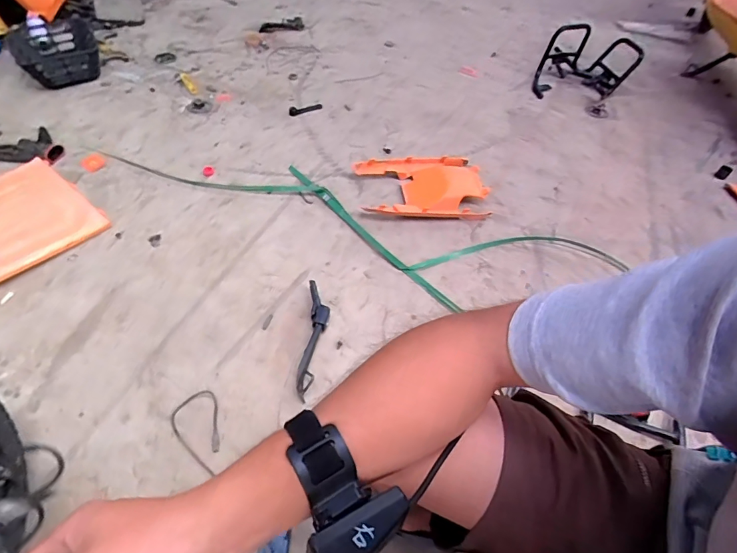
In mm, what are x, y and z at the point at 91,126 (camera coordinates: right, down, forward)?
(-880, -477, 1317)

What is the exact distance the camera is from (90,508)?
248mm

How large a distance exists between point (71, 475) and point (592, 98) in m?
2.07

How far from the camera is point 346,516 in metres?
0.26

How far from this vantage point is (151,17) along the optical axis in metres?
1.84

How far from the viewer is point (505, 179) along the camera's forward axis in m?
1.31

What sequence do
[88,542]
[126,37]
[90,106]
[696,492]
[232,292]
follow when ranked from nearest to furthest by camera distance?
1. [88,542]
2. [696,492]
3. [232,292]
4. [90,106]
5. [126,37]

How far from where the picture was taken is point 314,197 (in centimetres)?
117.6

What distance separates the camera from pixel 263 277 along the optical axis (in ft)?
3.25

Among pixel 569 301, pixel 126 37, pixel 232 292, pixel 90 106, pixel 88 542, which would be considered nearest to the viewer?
pixel 88 542

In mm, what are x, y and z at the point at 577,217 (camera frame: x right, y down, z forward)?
(610, -172, 1209)

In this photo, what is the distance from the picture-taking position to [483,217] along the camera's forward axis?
1171 millimetres

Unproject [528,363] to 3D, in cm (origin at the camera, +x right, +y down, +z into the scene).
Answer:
(11.1, 6.1, 28.8)

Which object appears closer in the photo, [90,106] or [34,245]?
[34,245]

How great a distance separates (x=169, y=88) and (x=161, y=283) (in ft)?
2.97

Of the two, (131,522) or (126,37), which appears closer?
(131,522)

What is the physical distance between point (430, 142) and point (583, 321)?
1.26m

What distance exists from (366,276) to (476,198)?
432 mm

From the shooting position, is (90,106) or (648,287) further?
(90,106)

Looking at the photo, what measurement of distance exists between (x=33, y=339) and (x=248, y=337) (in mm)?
443

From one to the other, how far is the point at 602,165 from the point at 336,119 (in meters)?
0.93

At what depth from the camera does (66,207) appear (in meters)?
1.02

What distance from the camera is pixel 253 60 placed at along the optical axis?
1681mm
